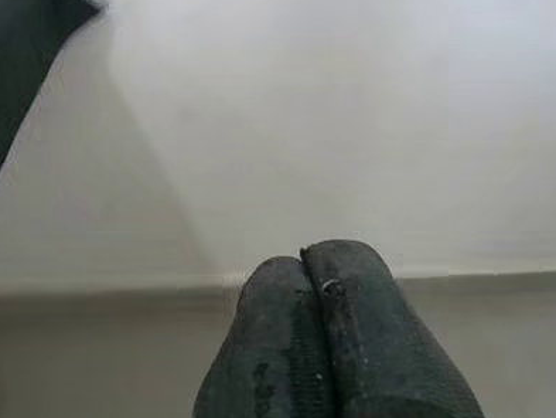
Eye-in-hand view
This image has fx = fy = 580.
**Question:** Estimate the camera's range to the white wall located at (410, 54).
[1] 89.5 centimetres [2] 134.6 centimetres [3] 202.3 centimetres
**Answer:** 1

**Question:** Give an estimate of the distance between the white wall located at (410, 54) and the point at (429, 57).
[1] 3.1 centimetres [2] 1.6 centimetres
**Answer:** 1

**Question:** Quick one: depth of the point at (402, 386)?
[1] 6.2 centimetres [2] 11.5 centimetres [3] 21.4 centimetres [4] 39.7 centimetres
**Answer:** 1

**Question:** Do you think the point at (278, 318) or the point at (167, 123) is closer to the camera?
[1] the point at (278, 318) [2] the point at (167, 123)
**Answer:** 1

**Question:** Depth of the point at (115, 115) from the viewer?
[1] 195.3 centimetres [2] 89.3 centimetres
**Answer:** 2

